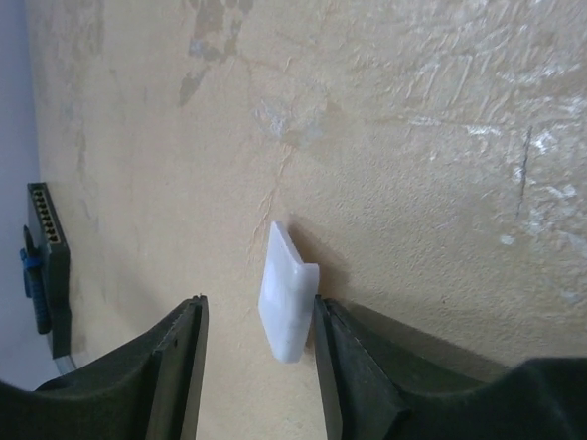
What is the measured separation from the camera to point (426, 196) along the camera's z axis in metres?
0.125

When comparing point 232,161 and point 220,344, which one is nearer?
point 232,161

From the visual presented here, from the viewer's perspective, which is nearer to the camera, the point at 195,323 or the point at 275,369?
the point at 195,323

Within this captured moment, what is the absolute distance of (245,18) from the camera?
181 mm

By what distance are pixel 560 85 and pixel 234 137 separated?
5.28 inches

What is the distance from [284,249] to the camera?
0.163 m

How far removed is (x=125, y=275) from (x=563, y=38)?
34.1cm

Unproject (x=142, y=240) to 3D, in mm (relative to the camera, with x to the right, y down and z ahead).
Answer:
(-112, 15, 313)

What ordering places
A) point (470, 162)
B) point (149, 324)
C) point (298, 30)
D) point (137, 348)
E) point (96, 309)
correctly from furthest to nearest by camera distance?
point (96, 309)
point (149, 324)
point (298, 30)
point (470, 162)
point (137, 348)

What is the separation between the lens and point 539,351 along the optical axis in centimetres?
10.6

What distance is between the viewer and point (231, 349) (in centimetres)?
22.6

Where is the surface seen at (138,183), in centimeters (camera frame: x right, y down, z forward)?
(-11.3, -2.7, 30.7)

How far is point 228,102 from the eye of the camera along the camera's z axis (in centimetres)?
20.0

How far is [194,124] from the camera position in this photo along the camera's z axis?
0.229 metres

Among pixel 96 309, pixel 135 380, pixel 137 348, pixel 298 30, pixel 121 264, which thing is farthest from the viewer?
pixel 96 309

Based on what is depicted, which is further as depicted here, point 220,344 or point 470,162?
point 220,344

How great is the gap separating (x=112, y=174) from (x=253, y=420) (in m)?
0.237

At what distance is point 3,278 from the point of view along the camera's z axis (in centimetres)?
67.4

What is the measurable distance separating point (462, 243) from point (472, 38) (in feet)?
0.171

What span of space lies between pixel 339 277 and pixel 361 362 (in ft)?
0.231

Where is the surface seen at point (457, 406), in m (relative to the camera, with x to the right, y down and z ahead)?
(0.016, 0.019, 0.044)

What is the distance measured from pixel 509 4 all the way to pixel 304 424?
0.165 metres

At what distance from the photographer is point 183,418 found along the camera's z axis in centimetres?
9.5
